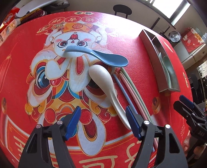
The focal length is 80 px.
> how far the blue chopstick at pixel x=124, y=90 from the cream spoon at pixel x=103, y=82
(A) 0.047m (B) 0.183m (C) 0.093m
(A) 0.047m
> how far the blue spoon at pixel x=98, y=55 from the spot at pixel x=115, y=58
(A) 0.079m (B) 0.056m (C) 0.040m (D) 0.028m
(C) 0.040m
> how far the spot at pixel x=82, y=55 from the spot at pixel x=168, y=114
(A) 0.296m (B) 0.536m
(A) 0.296m
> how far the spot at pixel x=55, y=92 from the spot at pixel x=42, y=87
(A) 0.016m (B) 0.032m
(B) 0.032m
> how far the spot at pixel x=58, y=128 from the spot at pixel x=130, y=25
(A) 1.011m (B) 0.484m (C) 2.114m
(B) 0.484m
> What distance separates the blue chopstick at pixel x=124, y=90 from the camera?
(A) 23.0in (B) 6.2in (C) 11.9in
(B) 6.2in
